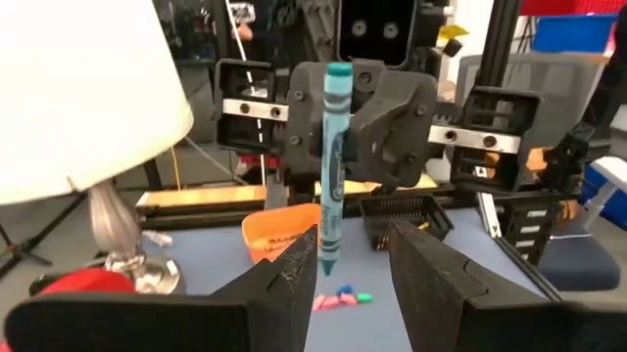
Order pixel 483,57 and the teal crayon located at 331,167 by distance to the camera: which is closest?
Answer:
The teal crayon located at 331,167.
distance camera pixel 356,38
Answer:
192 mm.
So how far away from us is pixel 224,157 in this picture?
Answer:
2819 mm.
Which has the larger depth value, pixel 394,297 or pixel 74,134?
Answer:
Pixel 394,297.
What's the depth to pixel 275,239?
Answer:
613 mm.
